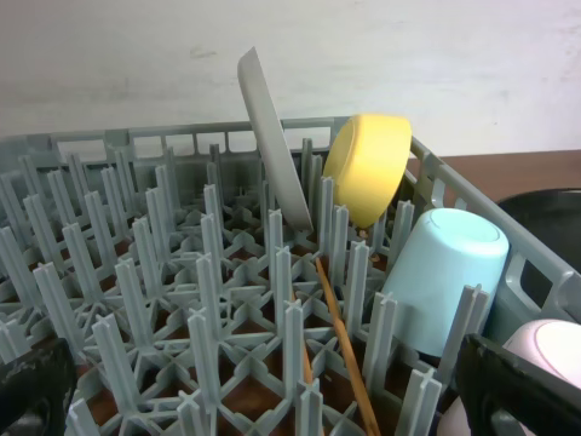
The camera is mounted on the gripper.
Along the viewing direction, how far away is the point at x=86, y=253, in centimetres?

31.5

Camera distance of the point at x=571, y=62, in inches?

23.7

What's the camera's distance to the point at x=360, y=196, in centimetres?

36.8

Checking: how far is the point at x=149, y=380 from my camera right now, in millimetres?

275

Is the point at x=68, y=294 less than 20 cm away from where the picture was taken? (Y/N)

N

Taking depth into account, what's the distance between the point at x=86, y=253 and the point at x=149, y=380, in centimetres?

11.7

